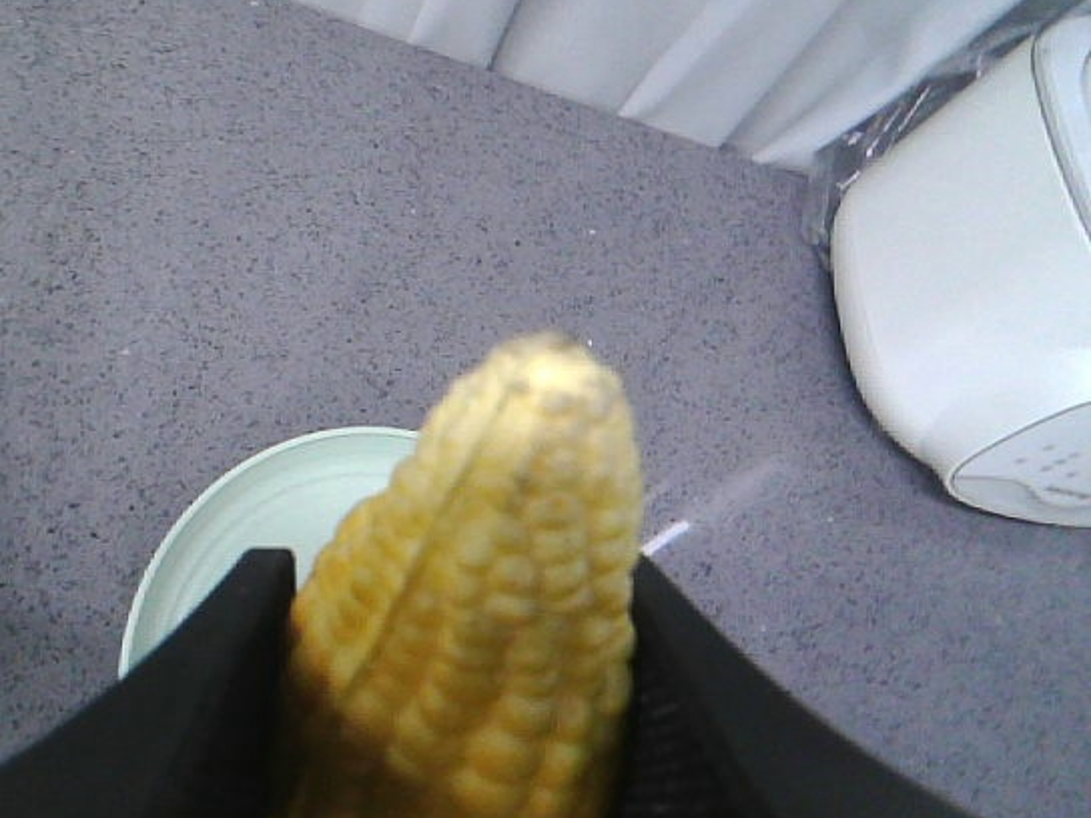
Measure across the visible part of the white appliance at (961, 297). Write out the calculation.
Actual span ≈ 20.6 cm
Opposite edges: (961, 93), (961, 500)
Span in the image = 500 - 93 = 407 px
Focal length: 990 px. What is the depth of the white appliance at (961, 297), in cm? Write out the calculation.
Distance from the camera = focal length × actual span / span in the image = 990 × 20.6 / 407 = 50.1 cm
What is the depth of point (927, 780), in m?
0.47
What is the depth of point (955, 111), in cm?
49.9
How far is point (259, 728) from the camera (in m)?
0.10
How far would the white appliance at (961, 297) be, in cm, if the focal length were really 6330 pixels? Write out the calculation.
Distance from the camera = focal length × actual span / span in the image = 6330 × 20.6 / 407 = 320.4 cm
